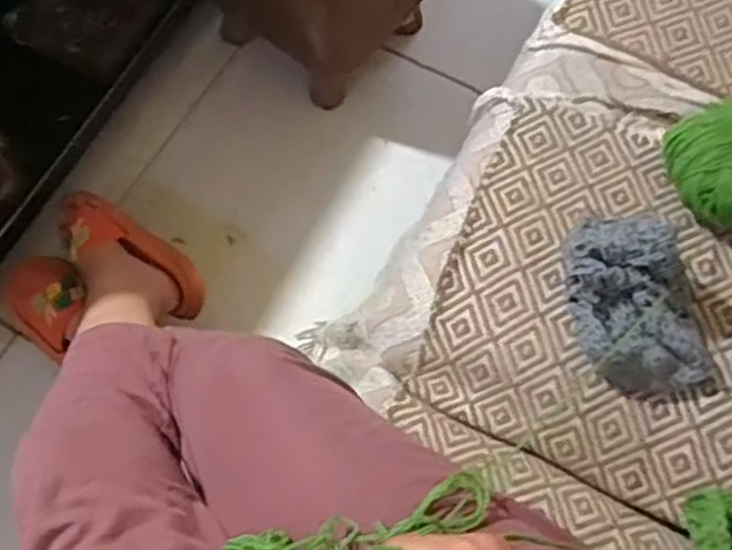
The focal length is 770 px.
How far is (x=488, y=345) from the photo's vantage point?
53.2 cm

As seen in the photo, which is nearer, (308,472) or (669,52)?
(308,472)

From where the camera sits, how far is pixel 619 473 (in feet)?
1.706

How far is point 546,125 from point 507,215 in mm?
79

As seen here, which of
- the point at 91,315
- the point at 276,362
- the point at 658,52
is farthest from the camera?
the point at 91,315

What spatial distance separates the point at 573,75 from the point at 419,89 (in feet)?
1.525

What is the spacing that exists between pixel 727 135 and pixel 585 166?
0.297ft

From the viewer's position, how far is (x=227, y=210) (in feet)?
3.117

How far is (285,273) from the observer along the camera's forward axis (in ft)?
3.027

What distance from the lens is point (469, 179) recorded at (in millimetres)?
581

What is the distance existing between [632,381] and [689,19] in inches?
11.55

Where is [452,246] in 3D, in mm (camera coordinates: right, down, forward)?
(60, -21, 556)

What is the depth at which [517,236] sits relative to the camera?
0.554 m

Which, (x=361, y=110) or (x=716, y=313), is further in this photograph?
(x=361, y=110)

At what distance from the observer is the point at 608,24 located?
2.018 feet

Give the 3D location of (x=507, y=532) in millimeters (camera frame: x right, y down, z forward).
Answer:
(77, 142, 439)

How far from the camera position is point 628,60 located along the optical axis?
602 millimetres

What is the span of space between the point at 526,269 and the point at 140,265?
44.3 cm

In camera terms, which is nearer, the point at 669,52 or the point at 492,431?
the point at 492,431

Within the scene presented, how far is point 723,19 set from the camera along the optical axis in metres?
0.621

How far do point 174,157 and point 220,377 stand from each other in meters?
0.520

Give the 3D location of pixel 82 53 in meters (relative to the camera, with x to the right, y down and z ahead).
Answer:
(-0.355, -0.278, 0.927)

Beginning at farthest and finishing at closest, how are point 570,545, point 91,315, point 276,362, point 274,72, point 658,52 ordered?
point 274,72 > point 91,315 > point 658,52 > point 276,362 > point 570,545
